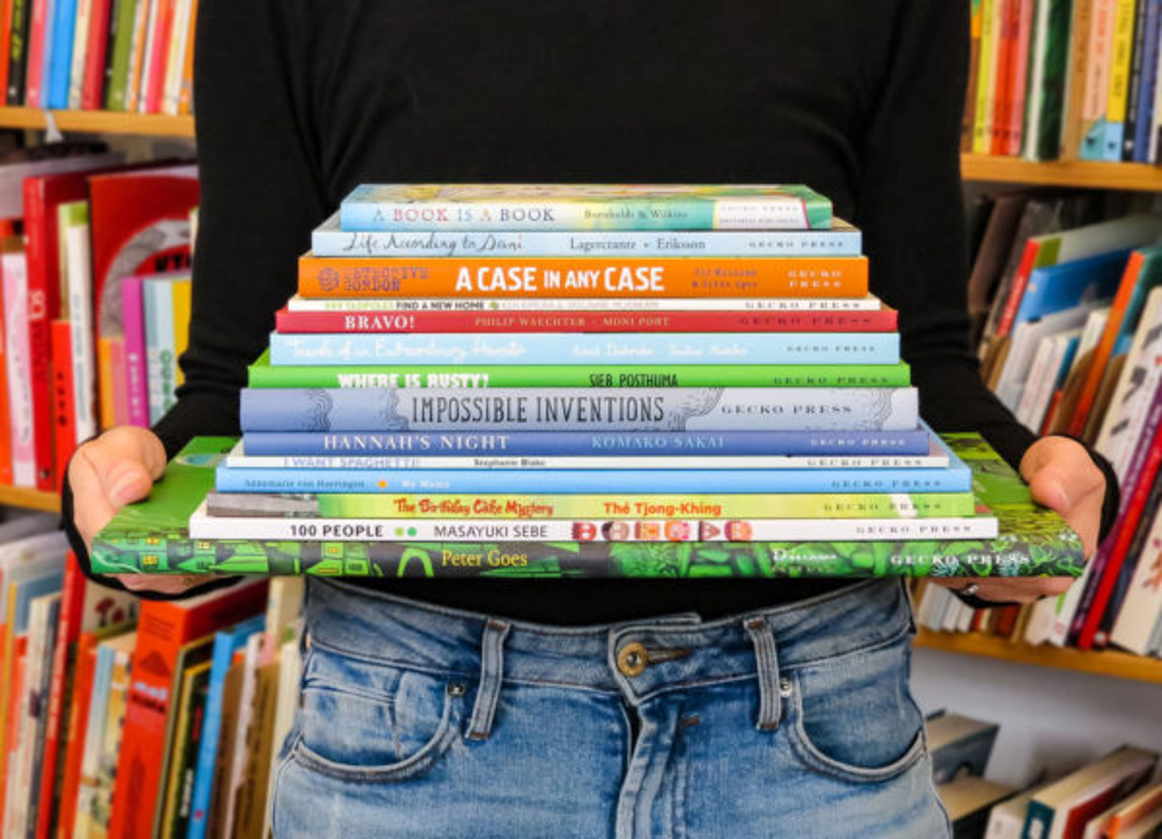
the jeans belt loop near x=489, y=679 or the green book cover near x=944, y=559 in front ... green book cover
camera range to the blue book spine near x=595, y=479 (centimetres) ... 78
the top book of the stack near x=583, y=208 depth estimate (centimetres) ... 79
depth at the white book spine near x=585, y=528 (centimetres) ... 77
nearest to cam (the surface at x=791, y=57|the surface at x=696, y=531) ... surface at x=696, y=531
